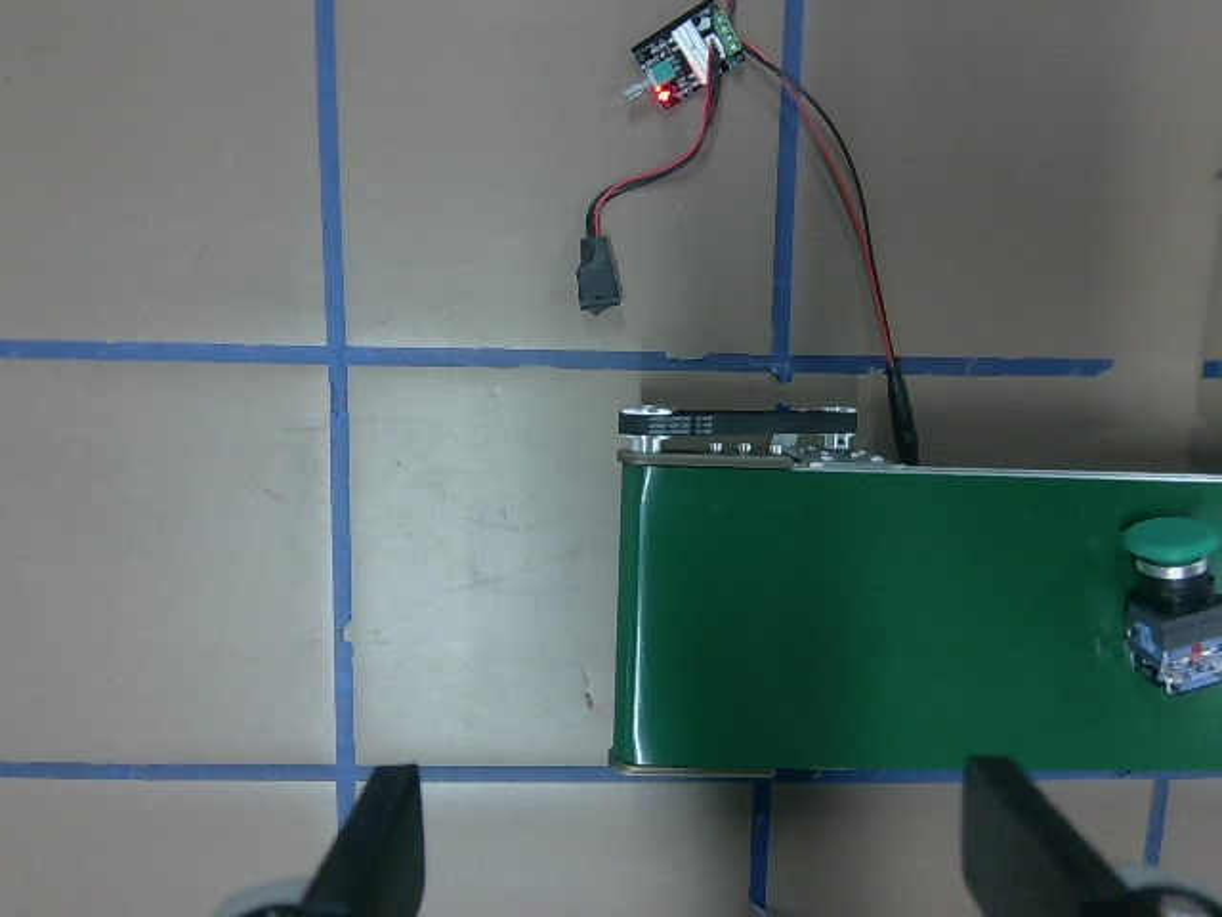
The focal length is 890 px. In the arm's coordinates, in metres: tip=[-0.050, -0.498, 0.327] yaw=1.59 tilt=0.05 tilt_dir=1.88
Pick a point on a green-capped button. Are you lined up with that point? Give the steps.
Green-capped button: at (1169, 539)
Where the gripper would land: (621, 528)
Error right in the image ~ 0.259 m
Error up in the image ~ -0.010 m
Image right, in the arm's axes = (cos(yaw), sin(yaw)) = (cos(1.59), sin(1.59)) = (-0.019, 1.000)
Image up, in the arm's axes = (-sin(yaw), cos(yaw)) = (-1.000, -0.019)
Move = error right * image right + error up * image up = 0.259 * (-0.019, 1.000) + (-0.010) * (-1.000, -0.019) = (0.005, 0.259) m
Target = tip + move = (-0.050, -0.498) + (0.005, 0.259) = (-0.045, -0.239) m
Length of the move = sqrt(0.005**2 + 0.259**2) = 0.259 m
Lined up (within 0.02 m)? 0.259 >= 0.02, so no
